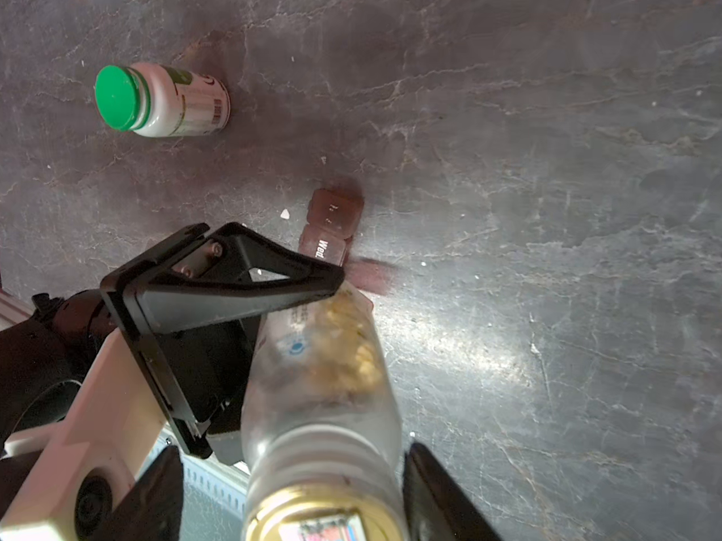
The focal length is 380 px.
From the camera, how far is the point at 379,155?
30.4 centimetres

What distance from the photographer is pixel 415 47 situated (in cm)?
27.6

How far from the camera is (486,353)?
1.056 ft

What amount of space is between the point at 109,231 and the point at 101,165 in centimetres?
7.4

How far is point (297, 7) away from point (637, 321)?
0.316 metres

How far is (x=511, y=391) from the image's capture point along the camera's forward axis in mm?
325

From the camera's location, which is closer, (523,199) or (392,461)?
(392,461)

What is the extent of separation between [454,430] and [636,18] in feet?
0.951

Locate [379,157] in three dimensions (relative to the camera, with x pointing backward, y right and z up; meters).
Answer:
(-0.304, 0.012, 0.083)

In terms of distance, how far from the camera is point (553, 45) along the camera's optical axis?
256mm

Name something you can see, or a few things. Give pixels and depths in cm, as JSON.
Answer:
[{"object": "cap", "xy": [323, 537], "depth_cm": 8.9}, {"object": "pills", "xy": [350, 335], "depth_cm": 13.7}]

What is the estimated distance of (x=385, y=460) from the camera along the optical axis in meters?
0.104

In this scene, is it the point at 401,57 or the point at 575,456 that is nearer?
the point at 401,57

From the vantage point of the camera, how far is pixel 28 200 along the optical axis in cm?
45.3

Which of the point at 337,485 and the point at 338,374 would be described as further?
the point at 338,374

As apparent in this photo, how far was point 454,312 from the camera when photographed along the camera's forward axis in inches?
12.63

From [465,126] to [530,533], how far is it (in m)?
0.309

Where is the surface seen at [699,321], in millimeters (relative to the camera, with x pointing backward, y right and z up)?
(-278, 199, -28)
